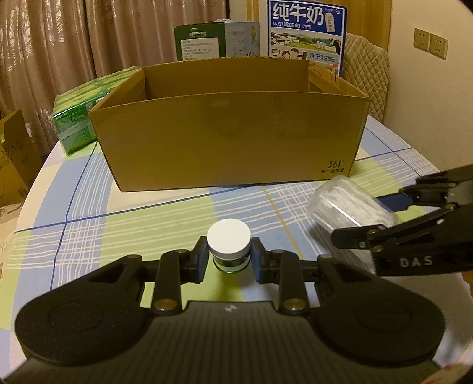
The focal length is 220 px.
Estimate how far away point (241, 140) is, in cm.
24.4
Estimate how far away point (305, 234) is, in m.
0.234
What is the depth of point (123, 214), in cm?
26.3
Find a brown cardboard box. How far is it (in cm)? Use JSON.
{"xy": [224, 120], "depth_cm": 22.5}
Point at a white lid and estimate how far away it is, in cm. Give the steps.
Location: (229, 237)
Edges: (207, 239), (250, 239)
Apparent size = 250 - 207 = 43 px
Real size ≈ 2.9 cm
Distance = focal length × real size / apparent size = 220 × 2.9 / 43 = 14.8 cm
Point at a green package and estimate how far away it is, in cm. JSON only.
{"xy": [74, 128], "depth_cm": 35.3}
